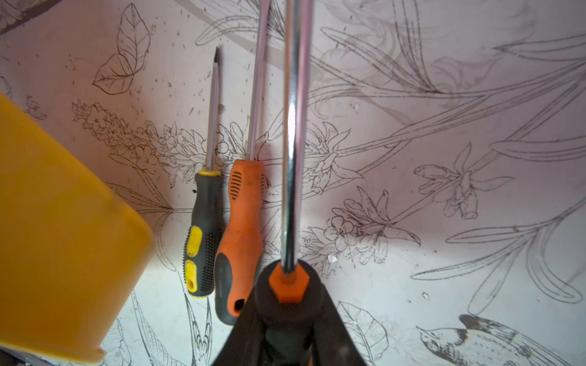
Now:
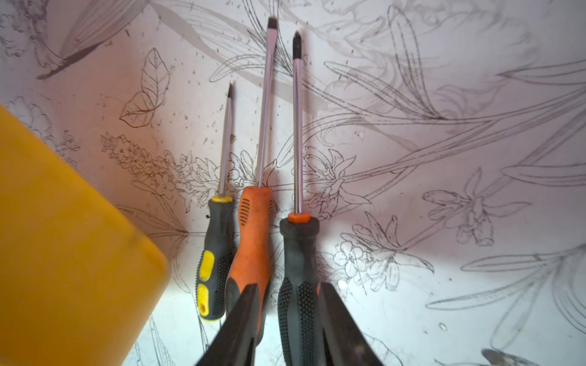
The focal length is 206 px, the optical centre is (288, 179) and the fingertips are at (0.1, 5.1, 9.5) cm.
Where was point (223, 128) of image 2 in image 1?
[210, 97]
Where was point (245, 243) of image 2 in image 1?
[236, 217]
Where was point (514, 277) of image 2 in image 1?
[493, 248]
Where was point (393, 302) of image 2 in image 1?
[380, 274]
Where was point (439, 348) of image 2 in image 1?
[421, 316]
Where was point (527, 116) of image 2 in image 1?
[518, 91]
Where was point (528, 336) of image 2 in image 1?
[501, 301]
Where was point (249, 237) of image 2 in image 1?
[240, 211]
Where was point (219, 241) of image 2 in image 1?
[208, 216]
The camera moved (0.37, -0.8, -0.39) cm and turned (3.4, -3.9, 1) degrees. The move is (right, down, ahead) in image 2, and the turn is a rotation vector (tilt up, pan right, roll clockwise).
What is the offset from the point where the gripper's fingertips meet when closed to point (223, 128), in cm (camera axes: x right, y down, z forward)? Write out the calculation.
Same point in image 1: (210, 97)
Lens distortion: small, but non-square pixels can throw off triangulation
Depth ≈ 14.3 cm
Right of the camera ≈ -4.5 cm
Down from the camera ≈ -3.3 cm
Offset = (right, down, depth) - fingertips = (-4.5, -3.3, 14.3) - (0.1, 5.1, 9.5) = (-4.6, -8.4, 4.8) cm
Between the fingers? no
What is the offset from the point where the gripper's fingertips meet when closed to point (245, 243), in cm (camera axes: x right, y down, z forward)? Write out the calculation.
Same point in image 1: (236, 217)
Lens distortion: small, but non-square pixels can throw off triangulation
Depth ≈ 13.0 cm
Right of the camera ≈ -2.7 cm
Down from the camera ≈ 3.8 cm
Offset = (right, down, depth) - fingertips = (-2.7, 3.8, 13.0) - (0.1, 5.1, 9.5) = (-2.8, -1.3, 3.5) cm
Between the fingers? no
